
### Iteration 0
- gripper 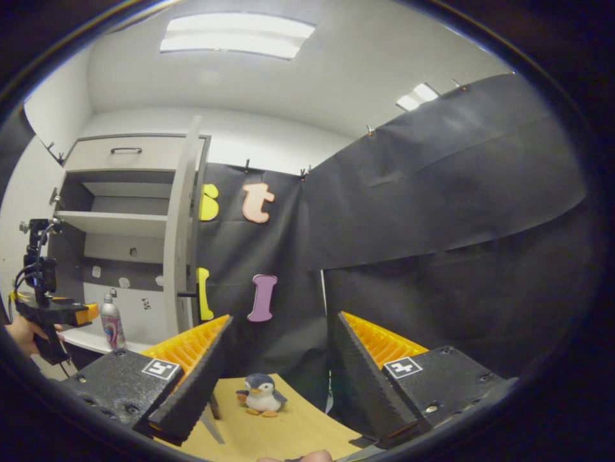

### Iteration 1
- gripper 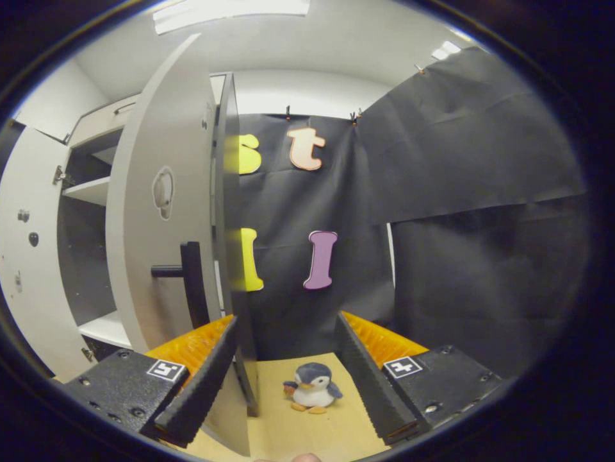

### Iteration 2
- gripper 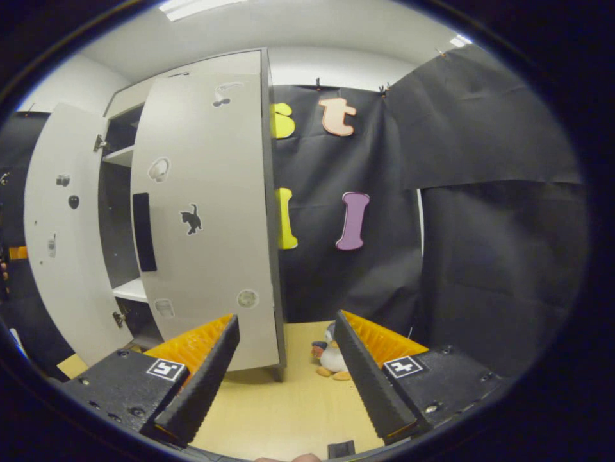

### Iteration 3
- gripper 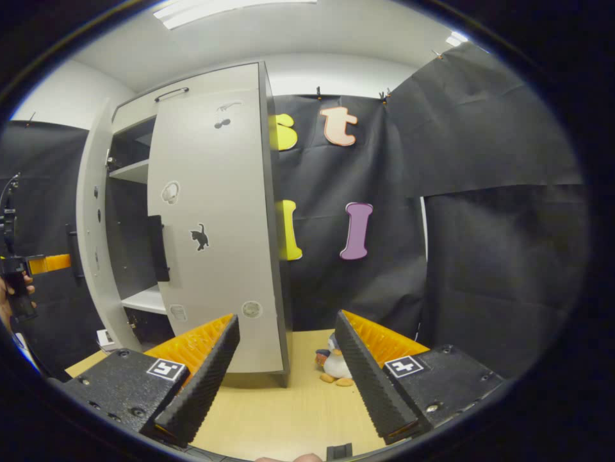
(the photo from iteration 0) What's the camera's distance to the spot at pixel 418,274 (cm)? 62.5
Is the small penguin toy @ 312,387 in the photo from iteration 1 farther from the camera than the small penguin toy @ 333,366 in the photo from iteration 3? no
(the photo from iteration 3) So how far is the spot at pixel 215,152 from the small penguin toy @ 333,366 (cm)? 77.4
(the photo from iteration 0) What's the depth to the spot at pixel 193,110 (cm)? 172.9
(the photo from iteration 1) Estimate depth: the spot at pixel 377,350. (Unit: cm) 9.1
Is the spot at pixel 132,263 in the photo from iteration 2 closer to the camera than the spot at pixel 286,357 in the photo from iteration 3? no
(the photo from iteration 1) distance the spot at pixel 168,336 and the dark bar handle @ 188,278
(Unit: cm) 6.5
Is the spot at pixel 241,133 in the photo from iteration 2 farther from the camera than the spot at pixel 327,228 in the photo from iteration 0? no
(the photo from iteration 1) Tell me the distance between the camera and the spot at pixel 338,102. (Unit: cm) 129.8
